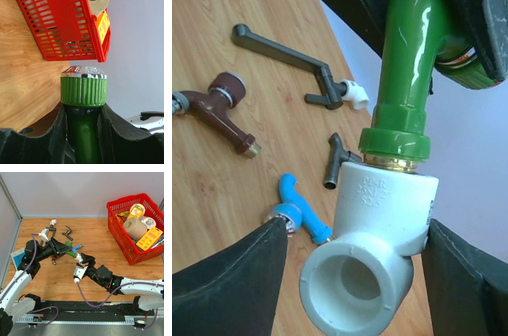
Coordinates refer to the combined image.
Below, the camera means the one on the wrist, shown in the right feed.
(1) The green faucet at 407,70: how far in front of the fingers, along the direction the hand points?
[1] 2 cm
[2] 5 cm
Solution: [1] 2 cm
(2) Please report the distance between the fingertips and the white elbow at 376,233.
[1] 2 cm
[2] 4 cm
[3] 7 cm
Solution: [2] 4 cm
